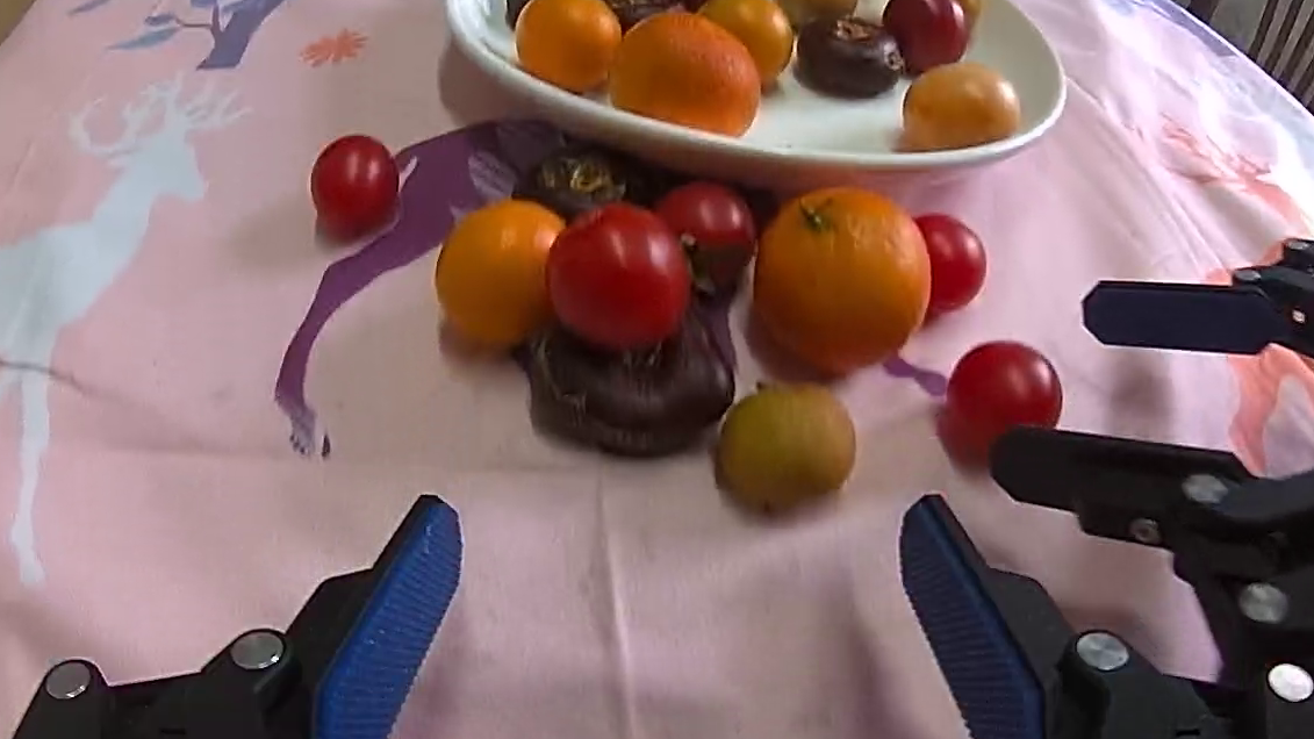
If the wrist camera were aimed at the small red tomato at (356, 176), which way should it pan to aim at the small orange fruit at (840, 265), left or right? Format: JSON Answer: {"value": "right"}
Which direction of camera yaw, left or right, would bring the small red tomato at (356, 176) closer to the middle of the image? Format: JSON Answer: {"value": "left"}
